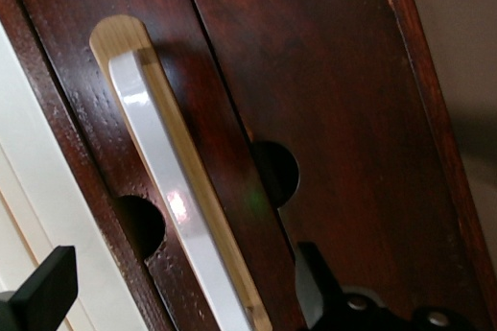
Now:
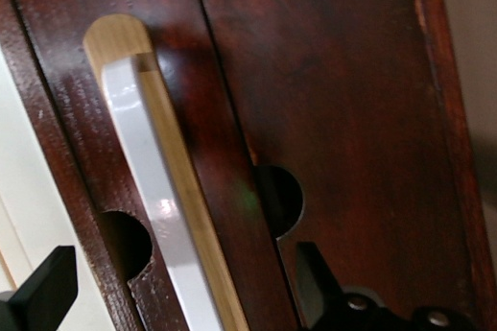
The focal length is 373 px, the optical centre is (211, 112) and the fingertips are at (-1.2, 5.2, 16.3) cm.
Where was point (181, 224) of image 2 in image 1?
[191, 201]
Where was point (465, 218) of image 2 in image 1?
[448, 177]
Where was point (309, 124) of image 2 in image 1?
[297, 100]
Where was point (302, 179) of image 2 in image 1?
[296, 152]
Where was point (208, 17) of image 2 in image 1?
[199, 12]
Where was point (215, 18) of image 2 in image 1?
[205, 12]
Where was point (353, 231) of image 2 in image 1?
[347, 196]
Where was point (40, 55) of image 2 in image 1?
[51, 57]
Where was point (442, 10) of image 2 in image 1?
out of view
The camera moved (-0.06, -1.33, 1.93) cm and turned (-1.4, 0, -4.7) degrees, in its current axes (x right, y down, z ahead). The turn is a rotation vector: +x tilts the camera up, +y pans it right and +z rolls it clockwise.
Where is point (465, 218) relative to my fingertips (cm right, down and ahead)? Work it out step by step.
Match in image 1: (448, 177)
Lens distortion: small
With the camera's turn undone = (448, 177) rotated by (1.4, 0, 4.7) degrees = (441, 187)
Shift in y = 187 - 218 = -31 px
Pixels from centre = 187 - 112 = 75 px
Depth = (focal length · move down - pixels from centre · move ahead) / shift = (373 · (-1.33) - 75 · 1.93) / (-31) = (-496.09 - 144.75) / (-31) = -640.84 / (-31) = 20.7 cm
Right of the camera ≈ 14.3 cm
Down from the camera ≈ 5.9 cm
Offset = (right, down, depth) - fingertips = (14.3, 5.9, 20.7) - (-1.2, 5.2, 16.3) = (15.5, 0.7, 4.4) cm
Between the fingers? no
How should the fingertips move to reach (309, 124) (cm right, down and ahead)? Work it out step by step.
Match in image 1: (297, 100)
Lens distortion: small
With the camera's turn undone = (297, 100) rotated by (1.4, 0, 4.7) degrees = (298, 98)
Shift in y = 98 - 124 = -26 px
Pixels from centre = 98 - 112 = -14 px
Depth = (focal length · move down - pixels from centre · move ahead) / shift = (373 · (-1.33) - (-14) · 1.93) / (-26) = (-496.09 - (-27.02)) / (-26) = -469.07 / (-26) = 18.0 cm
Right of the camera = (x - centre x) · depth / focal length = (309 - 211) · 18.0 / 373 = 4.7 cm
Down from the camera = (y - centre y) · depth / focal length = (124 - 112) · 18.0 / 373 = 0.6 cm
Offset = (right, down, depth) - fingertips = (4.7, 0.6, 18.0) - (-1.2, 5.2, 16.3) = (5.9, -4.6, 1.7) cm
Between the fingers? no
